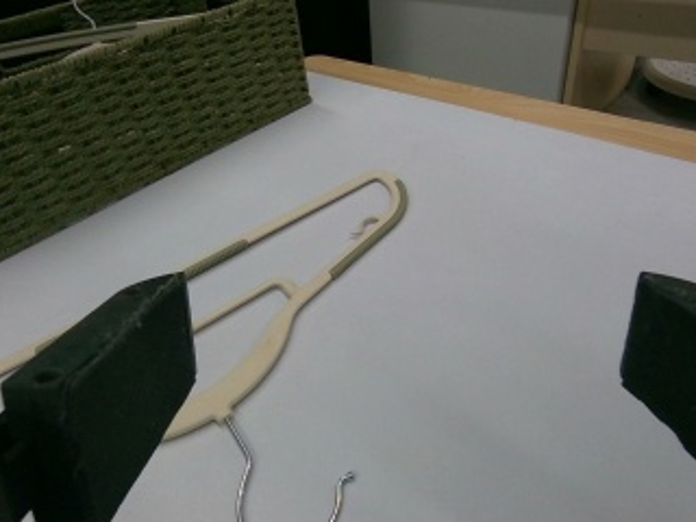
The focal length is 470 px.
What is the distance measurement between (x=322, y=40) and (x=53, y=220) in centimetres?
124.5

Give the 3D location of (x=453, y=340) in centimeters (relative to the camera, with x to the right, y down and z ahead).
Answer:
(5.9, 4.4, 26.2)

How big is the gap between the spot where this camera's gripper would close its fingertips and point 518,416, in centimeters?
14.7

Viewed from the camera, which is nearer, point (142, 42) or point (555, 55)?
point (142, 42)

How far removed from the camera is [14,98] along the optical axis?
0.350 meters

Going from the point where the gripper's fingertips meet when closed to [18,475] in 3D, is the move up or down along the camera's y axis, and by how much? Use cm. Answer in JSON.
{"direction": "down", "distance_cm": 2.0}

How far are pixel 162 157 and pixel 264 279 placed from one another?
0.199 m

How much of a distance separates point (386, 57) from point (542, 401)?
1754 millimetres

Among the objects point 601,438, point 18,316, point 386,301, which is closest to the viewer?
point 601,438

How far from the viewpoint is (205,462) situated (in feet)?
0.751

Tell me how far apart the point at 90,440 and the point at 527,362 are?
0.734 ft

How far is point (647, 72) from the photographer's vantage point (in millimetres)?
1628

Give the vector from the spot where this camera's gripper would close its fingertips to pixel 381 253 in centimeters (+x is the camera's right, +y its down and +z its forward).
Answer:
(1.1, -1.2, 21.5)

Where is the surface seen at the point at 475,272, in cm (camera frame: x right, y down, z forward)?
(8.2, 0.8, 29.9)

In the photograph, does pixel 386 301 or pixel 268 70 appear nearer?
pixel 386 301

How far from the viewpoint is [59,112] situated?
37.2cm

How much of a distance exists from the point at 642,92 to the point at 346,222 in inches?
73.64

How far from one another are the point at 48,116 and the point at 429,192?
299 millimetres

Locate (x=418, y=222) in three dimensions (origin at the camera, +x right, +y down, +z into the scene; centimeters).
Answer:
(5.2, -2.8, 34.6)

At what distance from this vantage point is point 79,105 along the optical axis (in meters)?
0.379

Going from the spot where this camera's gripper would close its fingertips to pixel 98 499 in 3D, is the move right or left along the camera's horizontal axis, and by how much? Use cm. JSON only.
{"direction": "left", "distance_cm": 4.7}

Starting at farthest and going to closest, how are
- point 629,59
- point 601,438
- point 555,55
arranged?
point 629,59 → point 555,55 → point 601,438

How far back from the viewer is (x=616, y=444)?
0.205 m

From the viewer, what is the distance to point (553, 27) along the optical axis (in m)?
1.332

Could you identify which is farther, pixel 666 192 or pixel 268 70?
pixel 268 70

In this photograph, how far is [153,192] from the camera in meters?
0.435

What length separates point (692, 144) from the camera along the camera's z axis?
40.5cm
